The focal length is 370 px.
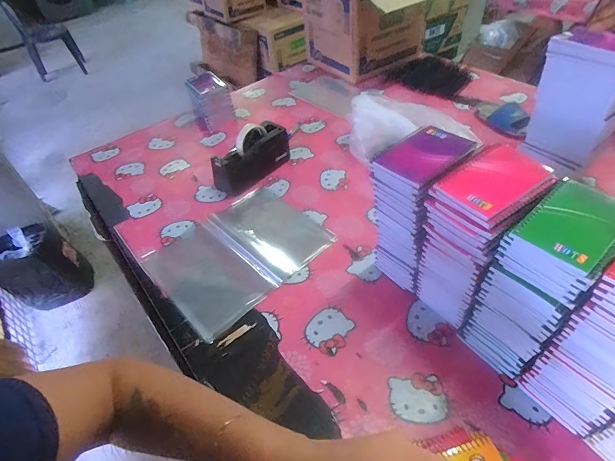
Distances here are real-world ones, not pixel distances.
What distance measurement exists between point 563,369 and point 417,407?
19.4cm

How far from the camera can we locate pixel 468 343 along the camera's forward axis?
22.98 inches

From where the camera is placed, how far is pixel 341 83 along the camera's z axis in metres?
1.336

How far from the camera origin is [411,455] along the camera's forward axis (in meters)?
0.219

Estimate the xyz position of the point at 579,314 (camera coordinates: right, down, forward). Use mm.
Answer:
(295, 91, 401)

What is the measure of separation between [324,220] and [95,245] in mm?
1925

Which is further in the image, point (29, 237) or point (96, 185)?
point (29, 237)

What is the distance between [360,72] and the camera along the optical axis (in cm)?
129.6

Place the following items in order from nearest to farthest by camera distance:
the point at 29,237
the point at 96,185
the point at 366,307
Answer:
the point at 366,307 → the point at 96,185 → the point at 29,237

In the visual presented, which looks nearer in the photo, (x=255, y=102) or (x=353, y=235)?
(x=353, y=235)

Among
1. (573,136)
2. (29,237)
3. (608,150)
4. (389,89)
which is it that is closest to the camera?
(573,136)

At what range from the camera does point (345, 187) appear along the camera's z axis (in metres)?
0.896

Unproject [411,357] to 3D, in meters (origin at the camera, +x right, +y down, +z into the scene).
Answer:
(0.164, 0.200, 0.581)

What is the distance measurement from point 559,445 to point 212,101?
1112 millimetres

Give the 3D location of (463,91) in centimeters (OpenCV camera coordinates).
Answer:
(49.2, -44.0, 116.9)

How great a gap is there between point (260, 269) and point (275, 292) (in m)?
0.063

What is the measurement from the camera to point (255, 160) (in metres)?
0.934

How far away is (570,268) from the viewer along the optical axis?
0.379 m

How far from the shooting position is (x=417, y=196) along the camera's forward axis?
50.5cm

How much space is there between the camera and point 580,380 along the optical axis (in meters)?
0.446

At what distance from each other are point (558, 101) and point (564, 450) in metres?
0.636

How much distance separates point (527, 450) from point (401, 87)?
1.080m

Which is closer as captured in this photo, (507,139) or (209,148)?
(507,139)
